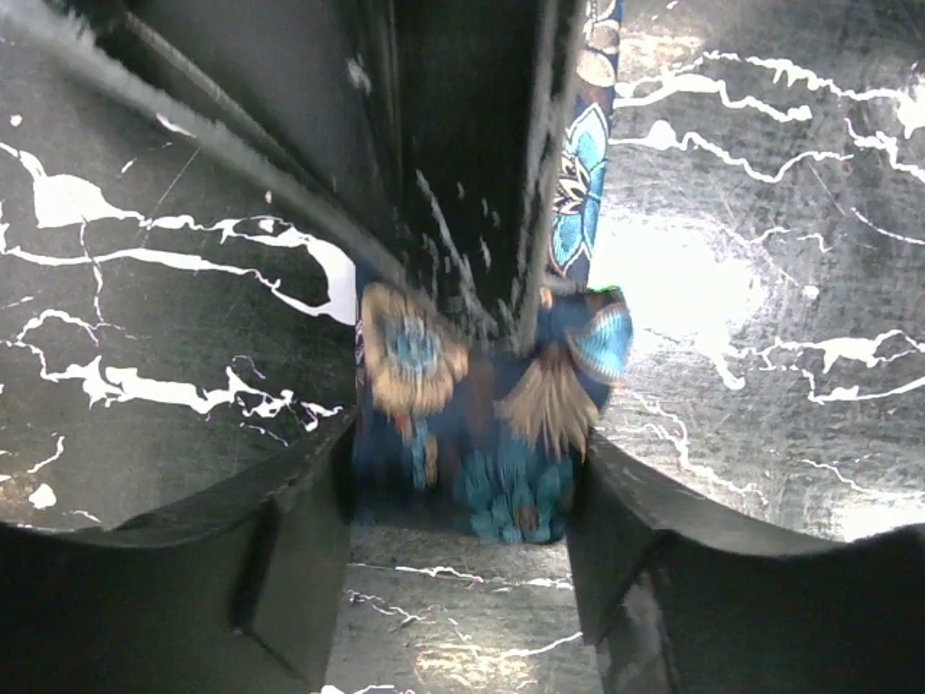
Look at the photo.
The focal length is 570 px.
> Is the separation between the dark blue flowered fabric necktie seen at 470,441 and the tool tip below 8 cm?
yes
